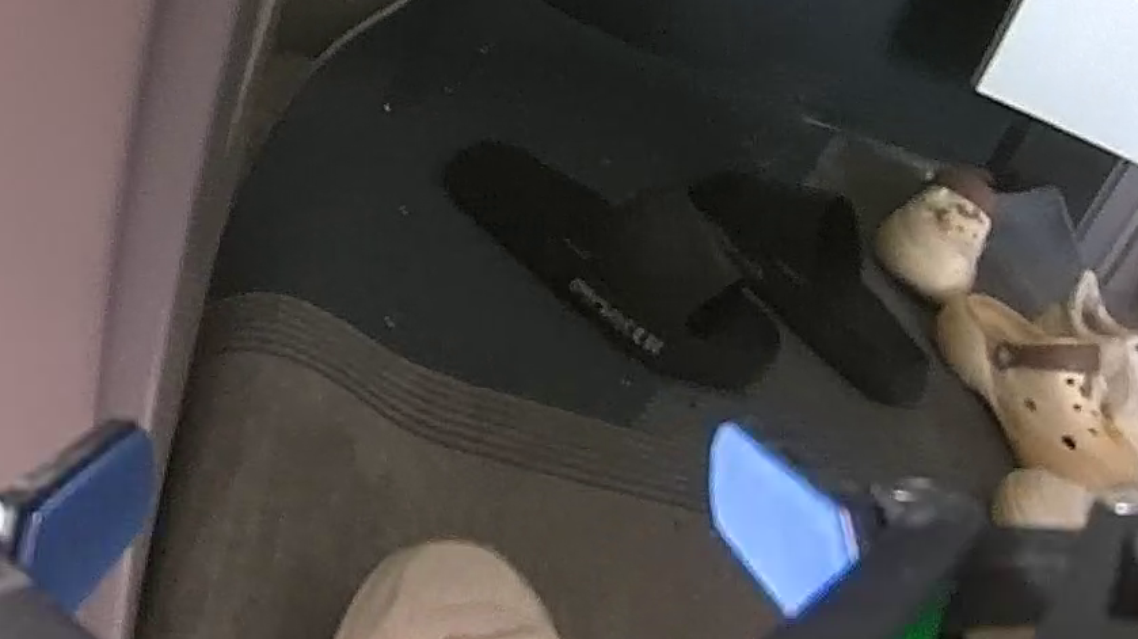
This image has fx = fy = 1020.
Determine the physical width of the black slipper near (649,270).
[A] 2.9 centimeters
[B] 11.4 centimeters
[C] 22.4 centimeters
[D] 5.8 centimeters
[B]
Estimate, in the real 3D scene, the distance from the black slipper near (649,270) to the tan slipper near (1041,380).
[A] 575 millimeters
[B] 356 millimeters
[B]
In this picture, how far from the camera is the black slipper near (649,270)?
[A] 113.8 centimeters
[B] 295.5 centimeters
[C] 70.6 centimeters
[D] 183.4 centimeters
[C]
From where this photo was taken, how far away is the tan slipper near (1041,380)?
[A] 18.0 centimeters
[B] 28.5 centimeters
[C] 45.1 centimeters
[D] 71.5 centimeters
[D]
